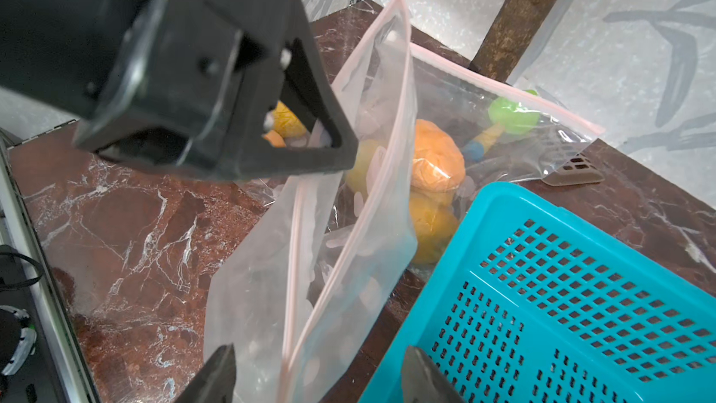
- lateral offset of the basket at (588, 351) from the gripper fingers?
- Right 26.9 centimetres
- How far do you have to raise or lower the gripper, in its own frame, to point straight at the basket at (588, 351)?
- Down 17.1 centimetres
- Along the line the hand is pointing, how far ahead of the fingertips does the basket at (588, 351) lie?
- 13.1 centimetres
